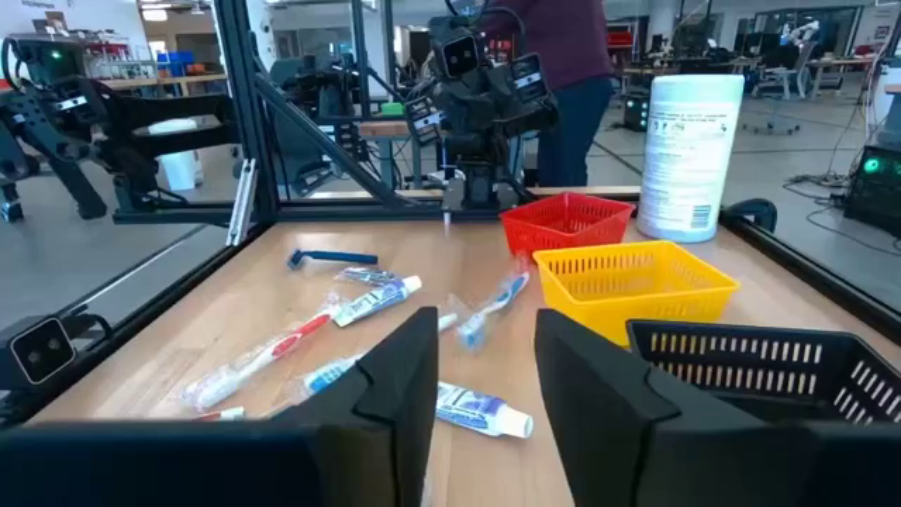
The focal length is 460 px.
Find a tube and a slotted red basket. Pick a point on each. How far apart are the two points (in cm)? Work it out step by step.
Tube: pixel (396, 290), depth ≈ 49.2 cm
Slotted red basket: pixel (570, 220), depth ≈ 66.9 cm
Gap across the image ≈ 25.2 cm
Depth gap = 66.9 - 49.2 = 17.7 cm
Distance = sqrt(gap across the image^2 + depth gap^2) = sqrt(25.2^2 + 17.7^2) = 30.8 cm
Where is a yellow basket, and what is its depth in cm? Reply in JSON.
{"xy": [611, 283], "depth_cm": 47.0}
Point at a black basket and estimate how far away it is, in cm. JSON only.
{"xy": [793, 373], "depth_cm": 33.2}
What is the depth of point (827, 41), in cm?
413.3
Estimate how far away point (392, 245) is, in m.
0.665
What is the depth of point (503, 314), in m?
0.470
